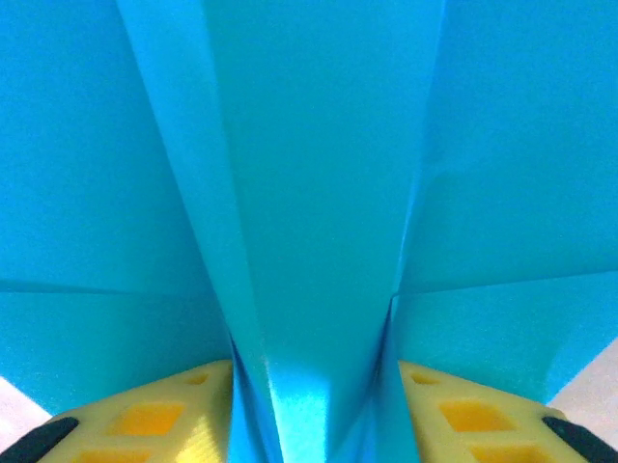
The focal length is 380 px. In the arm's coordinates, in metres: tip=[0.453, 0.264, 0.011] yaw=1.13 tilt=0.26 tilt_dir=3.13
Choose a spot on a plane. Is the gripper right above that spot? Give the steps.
Plane: pixel (319, 192)
Going straight down, the gripper lands at: (311, 379)
Gap right in the picture ≈ 0.003 m
Gap up in the picture ≈ 0.049 m
Picture right, in the arm's axes = (cos(yaw), sin(yaw)) = (cos(1.13), sin(1.13)) = (0.427, 0.904)
Picture up, in the arm's axes = (-sin(yaw), cos(yaw)) = (-0.904, 0.427)
Move = gap right * picture right + gap up * picture up = 0.003 * (0.427, 0.904) + 0.049 * (-0.904, 0.427) = (-0.043, 0.024) m
Target = tip + move = (0.453, 0.264) + (-0.043, 0.024) = (0.410, 0.288) m
Length of the move = sqrt((-0.043)^2 + 0.024^2) = 0.049 m
Lined up (within 0.02 m)? 0.049 >= 0.02, so no
